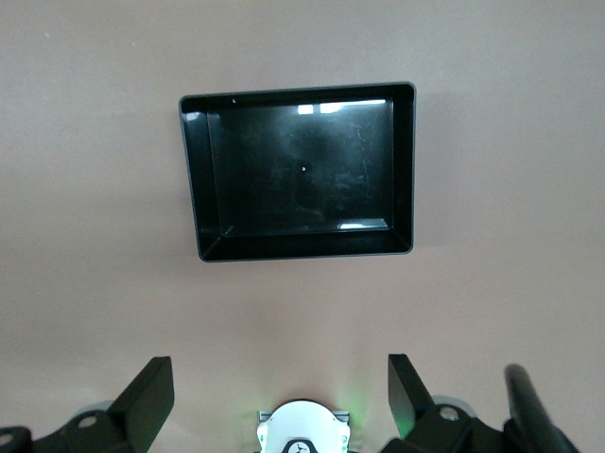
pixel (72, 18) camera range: 55.6cm
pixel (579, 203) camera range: 60.1cm
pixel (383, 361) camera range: 69.5cm
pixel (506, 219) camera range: 61.3cm
